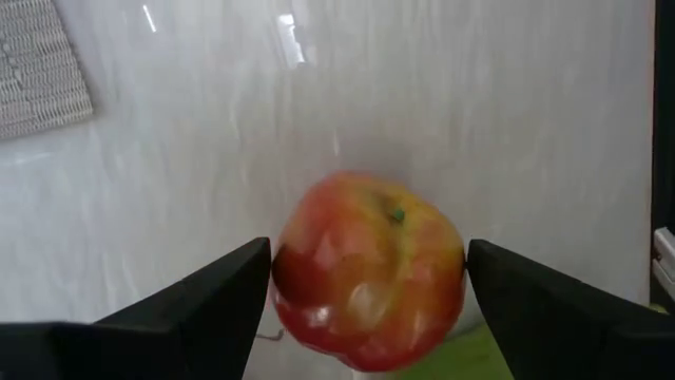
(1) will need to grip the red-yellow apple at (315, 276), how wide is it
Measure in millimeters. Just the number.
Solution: 58
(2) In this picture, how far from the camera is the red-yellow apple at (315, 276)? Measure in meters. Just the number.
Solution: 0.094
